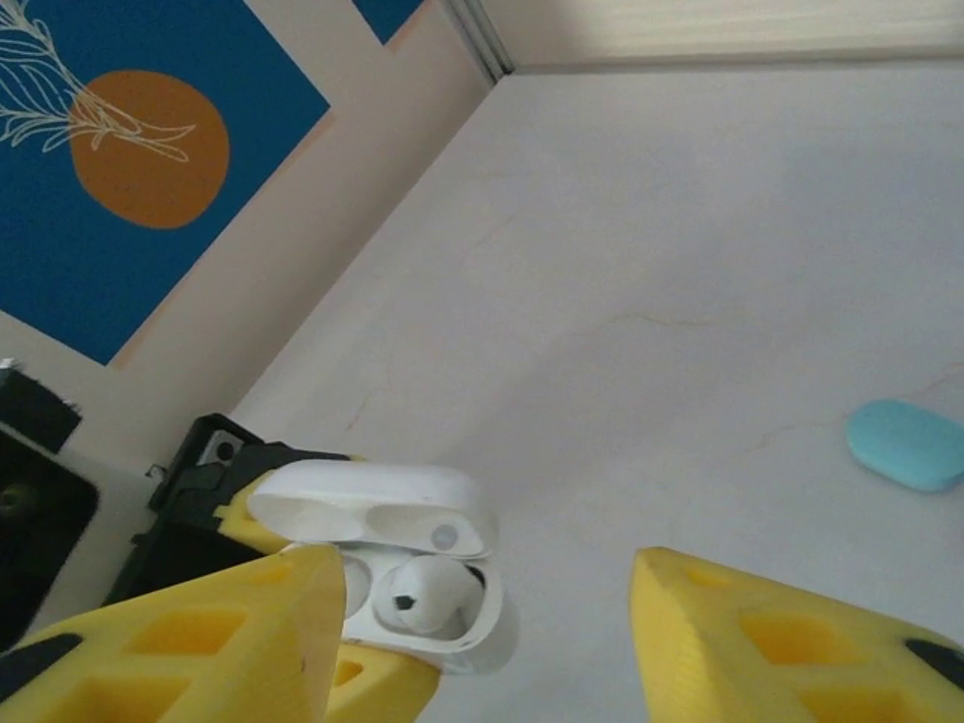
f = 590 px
est. length of the case lid near (433, 511):
5.4 cm
